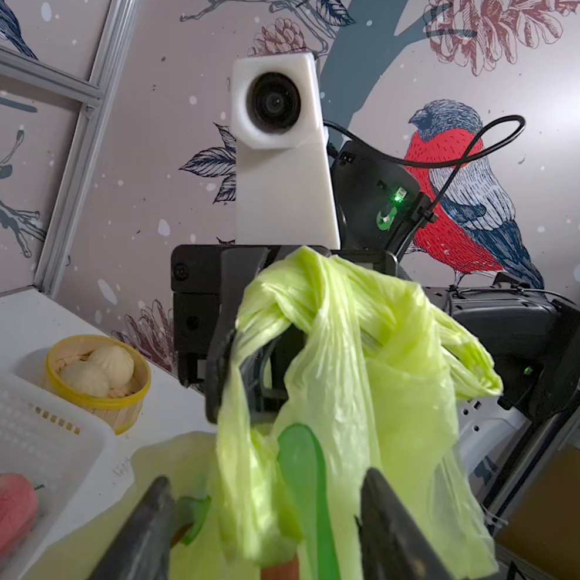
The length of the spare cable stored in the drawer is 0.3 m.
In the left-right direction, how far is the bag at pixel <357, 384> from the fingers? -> Probably 27 mm right.
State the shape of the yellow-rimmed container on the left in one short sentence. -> The yellow-rimmed container is round.
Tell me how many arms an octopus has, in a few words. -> Eight arms
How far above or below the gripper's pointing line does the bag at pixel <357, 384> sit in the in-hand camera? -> Offset is 10 mm up.
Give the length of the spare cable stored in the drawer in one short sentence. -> The spare cable is 0.3 m long.
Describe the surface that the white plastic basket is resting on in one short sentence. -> It is resting on a white tabletop.
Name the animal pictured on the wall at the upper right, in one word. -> Bird
